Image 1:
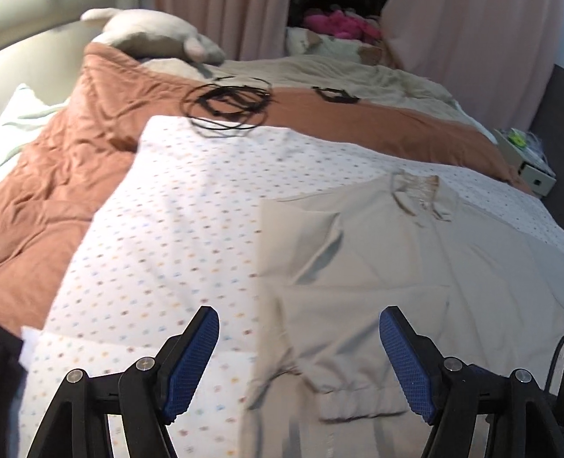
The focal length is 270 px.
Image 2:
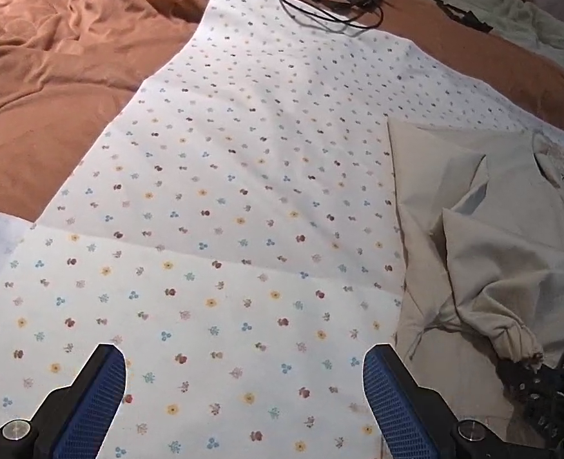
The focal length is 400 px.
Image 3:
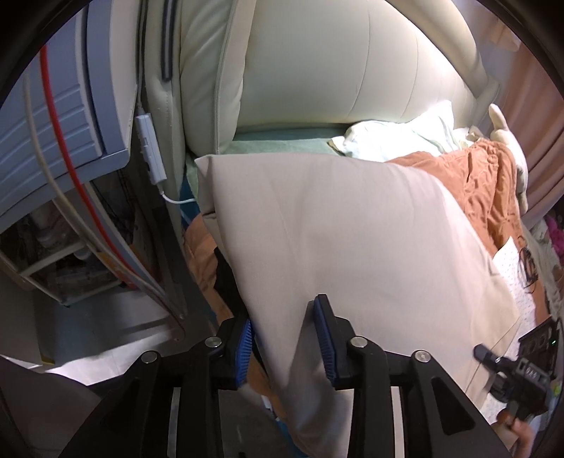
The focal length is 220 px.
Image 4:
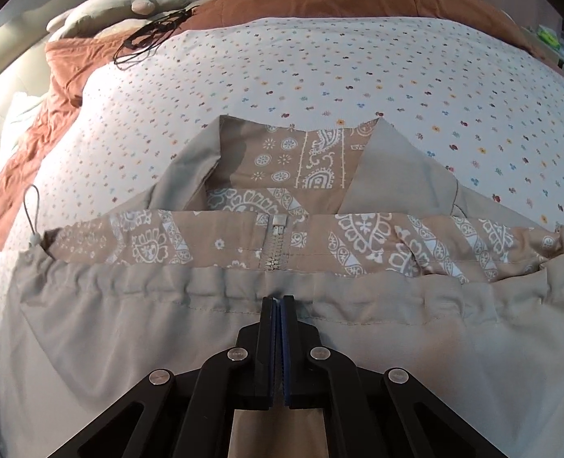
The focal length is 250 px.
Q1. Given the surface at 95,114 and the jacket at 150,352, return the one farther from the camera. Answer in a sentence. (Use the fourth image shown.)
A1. Out of the surface at 95,114 and the jacket at 150,352, the one further from the camera is the surface at 95,114.

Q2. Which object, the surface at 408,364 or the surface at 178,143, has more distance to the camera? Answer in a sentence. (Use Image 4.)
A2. Comparing the surface at 408,364 with the surface at 178,143, the object at greater depth is the surface at 178,143.

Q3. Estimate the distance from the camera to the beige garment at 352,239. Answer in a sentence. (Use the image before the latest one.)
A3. The depth of the beige garment at 352,239 is 5.9 inches.

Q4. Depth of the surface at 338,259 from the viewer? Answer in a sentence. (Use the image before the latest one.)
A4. The scene depth at the surface at 338,259 is 5.5 inches.

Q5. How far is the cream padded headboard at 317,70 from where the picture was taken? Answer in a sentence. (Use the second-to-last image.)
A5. The camera sees the cream padded headboard at 317,70 at a depth of 10.6 inches.

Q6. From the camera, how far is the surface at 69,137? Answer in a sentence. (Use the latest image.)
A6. The surface at 69,137 sits 14.8 inches from the camera.

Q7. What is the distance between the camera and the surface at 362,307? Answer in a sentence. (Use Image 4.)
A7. Looking through the camera, the surface at 362,307 is about 4.2 inches away.

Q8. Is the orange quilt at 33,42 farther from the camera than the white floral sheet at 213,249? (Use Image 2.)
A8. Yes

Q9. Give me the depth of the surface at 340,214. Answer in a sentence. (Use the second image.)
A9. Along the camera's viewing axis, the surface at 340,214 is 14.2 inches out.

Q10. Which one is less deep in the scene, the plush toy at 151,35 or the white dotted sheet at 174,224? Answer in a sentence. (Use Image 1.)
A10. Weighing the plush toy at 151,35 against the white dotted sheet at 174,224 for camera distance, the nearer is the white dotted sheet.

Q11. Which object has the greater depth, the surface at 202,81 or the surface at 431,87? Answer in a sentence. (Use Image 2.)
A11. When the surface at 202,81 and the surface at 431,87 are compared by camera distance, the farther is the surface at 431,87.

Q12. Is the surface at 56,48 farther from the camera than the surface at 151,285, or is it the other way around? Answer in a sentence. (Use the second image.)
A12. Looking at the surface at 56,48 and the surface at 151,285, the one further back is the surface at 56,48.

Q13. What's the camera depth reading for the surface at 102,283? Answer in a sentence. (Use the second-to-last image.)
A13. The surface at 102,283 is at a depth of 18.4 inches.

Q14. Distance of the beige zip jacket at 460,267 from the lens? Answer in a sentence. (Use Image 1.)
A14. The beige zip jacket at 460,267 lies at roughly 14.6 inches from the camera.

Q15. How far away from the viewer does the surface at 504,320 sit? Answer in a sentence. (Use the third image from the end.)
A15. The z-distance from the camera to the surface at 504,320 is 11.5 inches.

